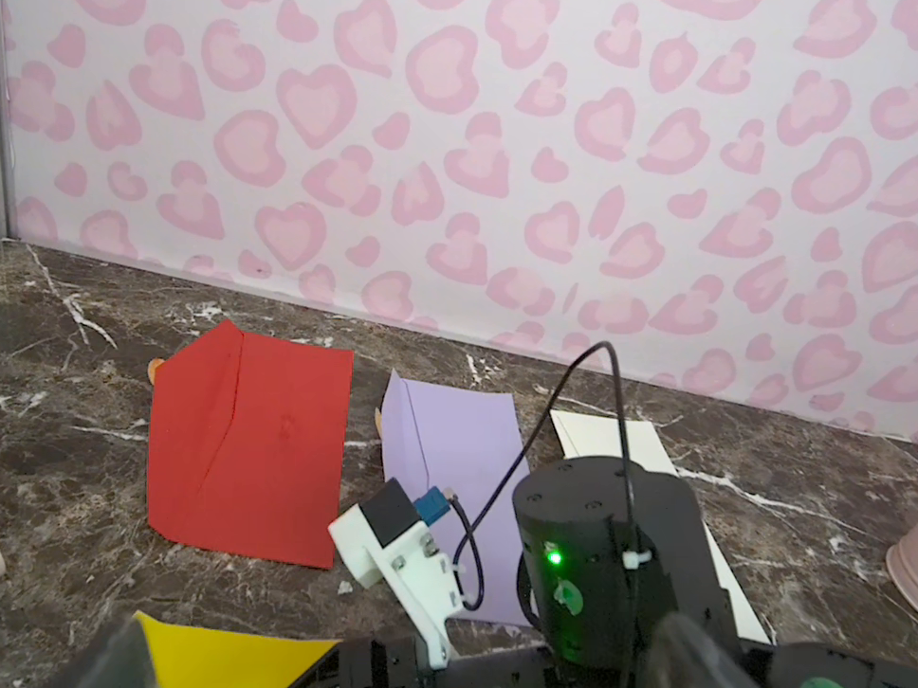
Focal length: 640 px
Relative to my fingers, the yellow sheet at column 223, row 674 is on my left.
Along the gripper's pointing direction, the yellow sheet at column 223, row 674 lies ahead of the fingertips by 17 cm.
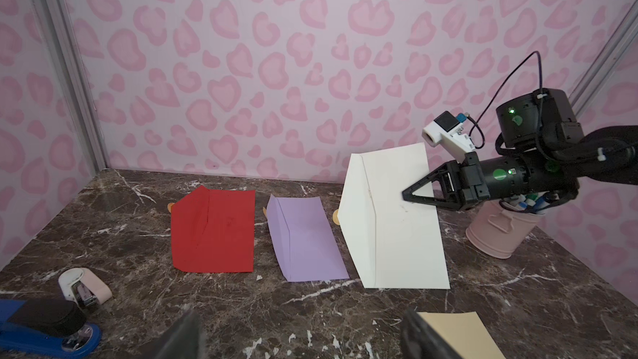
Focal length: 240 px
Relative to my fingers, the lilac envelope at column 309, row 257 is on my right.
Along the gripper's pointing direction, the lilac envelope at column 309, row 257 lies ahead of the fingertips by 28 cm.
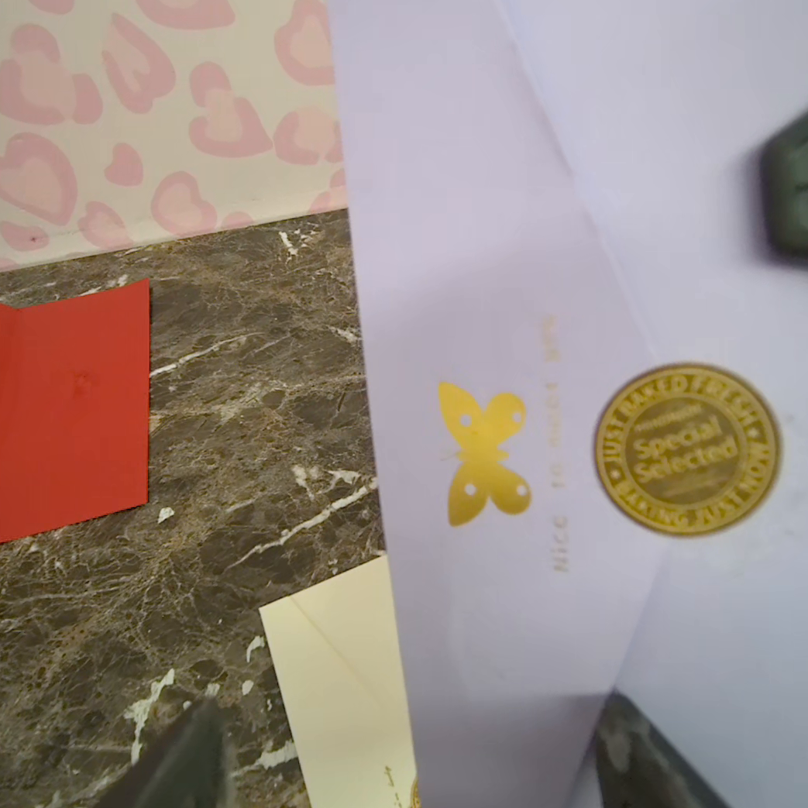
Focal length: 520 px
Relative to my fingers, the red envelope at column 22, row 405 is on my left.
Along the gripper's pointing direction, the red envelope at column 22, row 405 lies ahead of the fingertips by 27 cm.
